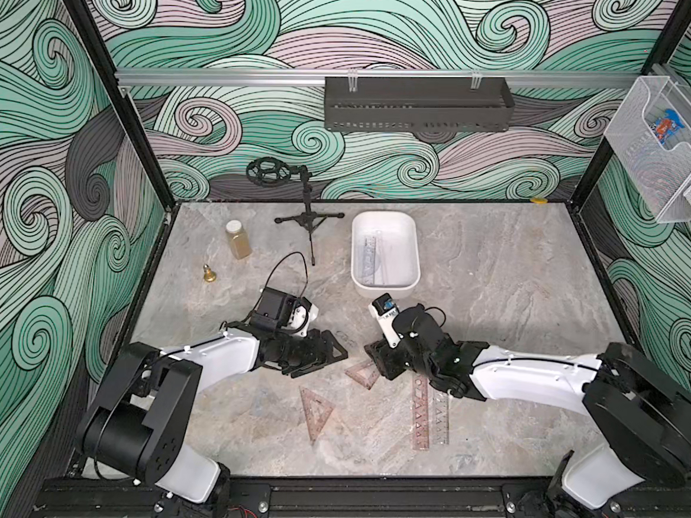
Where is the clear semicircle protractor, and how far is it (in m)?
(370, 257), 1.107 m
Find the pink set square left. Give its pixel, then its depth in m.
(317, 411), 0.856 m
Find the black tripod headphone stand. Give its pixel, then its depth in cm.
(271, 172), 97.3 cm
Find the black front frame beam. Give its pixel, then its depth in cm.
(41, 497), 76.3 cm
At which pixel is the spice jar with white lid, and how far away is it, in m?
(241, 248), 1.087 m
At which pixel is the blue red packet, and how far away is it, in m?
(666, 126), 0.855 m
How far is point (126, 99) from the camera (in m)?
1.012
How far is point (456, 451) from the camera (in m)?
0.815
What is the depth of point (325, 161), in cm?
117.7
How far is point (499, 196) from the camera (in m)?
1.271
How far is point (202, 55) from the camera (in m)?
0.960
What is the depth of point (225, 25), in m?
0.910
